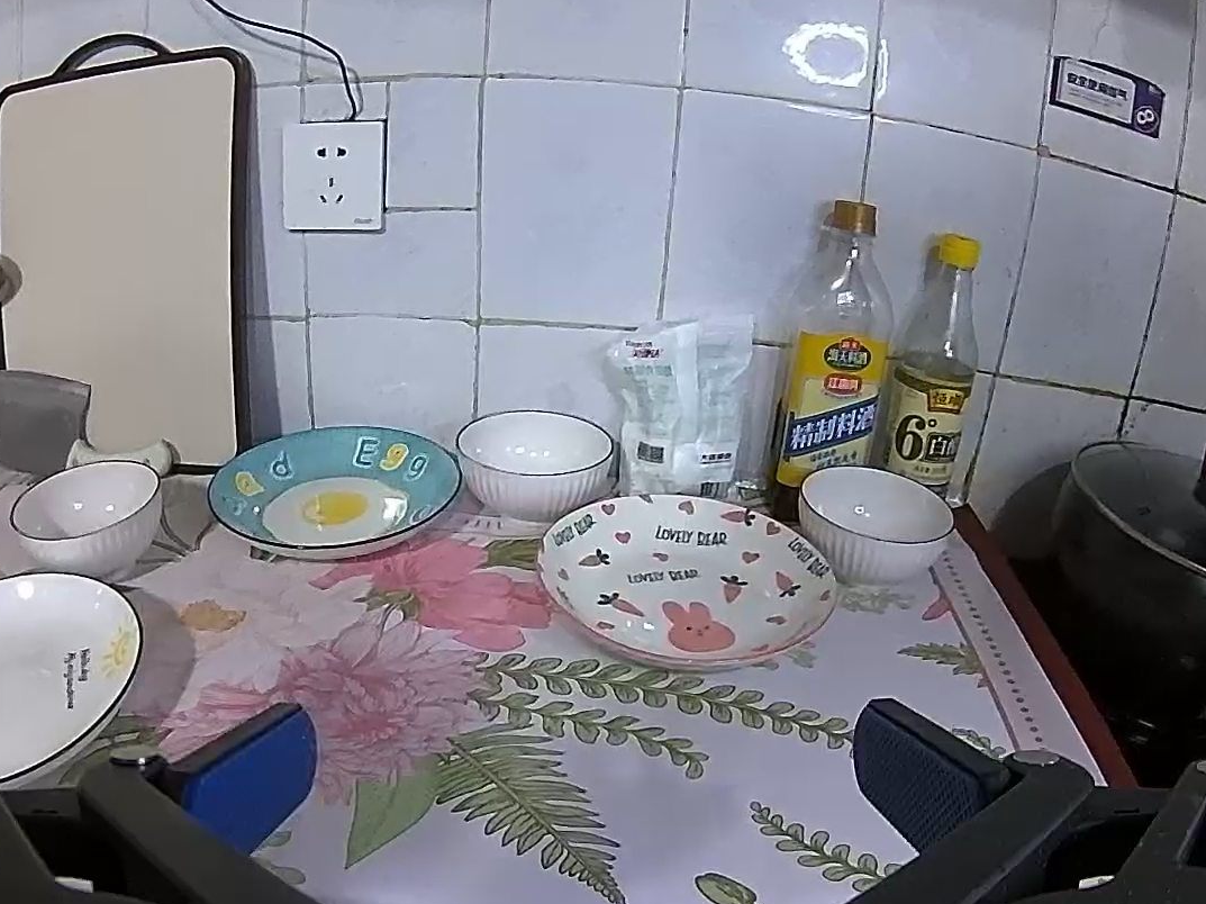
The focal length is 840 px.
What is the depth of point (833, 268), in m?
0.61
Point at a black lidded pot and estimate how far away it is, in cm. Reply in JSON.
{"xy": [1190, 552], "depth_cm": 47.2}
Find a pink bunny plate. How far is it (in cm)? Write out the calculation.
Location: (686, 580)
Edge pixels: (538, 566), (836, 599)
Span in the image = √((836 - 538)² + (599 - 566)²) = 300 px
Actual span ≈ 19.9 cm
Depth = focal length × actual span / span in the image = 840 × 19.9 / 300 = 55.7 cm
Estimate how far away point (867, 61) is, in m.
0.56
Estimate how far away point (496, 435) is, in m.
0.68
